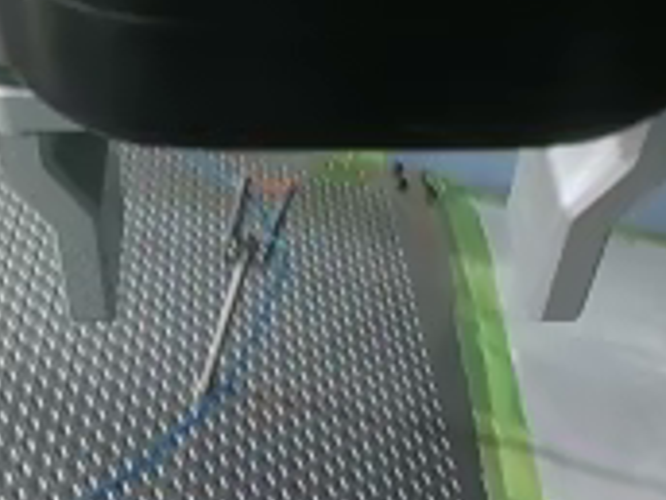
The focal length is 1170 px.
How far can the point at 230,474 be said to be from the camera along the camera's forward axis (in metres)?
0.730

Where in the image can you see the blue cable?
[114, 482]

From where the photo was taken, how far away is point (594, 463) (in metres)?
0.869

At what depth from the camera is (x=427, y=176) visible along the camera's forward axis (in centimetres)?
116.4

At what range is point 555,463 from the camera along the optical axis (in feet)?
2.799

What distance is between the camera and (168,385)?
30.78 inches

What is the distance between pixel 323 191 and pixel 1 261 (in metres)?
0.338

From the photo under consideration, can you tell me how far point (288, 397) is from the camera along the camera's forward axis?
0.811 m

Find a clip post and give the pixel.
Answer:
(249, 226)

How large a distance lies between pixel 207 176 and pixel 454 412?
322mm

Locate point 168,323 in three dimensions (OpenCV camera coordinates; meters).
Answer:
(-0.118, 0.053, 0.838)

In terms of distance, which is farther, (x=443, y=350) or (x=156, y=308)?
(x=443, y=350)

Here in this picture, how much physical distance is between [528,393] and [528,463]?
89 millimetres

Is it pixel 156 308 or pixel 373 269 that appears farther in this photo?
pixel 373 269

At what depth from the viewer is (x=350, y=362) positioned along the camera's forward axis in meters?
0.868

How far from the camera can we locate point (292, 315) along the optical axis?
0.895 m

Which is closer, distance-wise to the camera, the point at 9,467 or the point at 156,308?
the point at 9,467

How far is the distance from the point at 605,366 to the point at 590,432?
9.9 centimetres

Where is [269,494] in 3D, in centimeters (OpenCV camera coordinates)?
(-4.0, 15.1, 72.8)
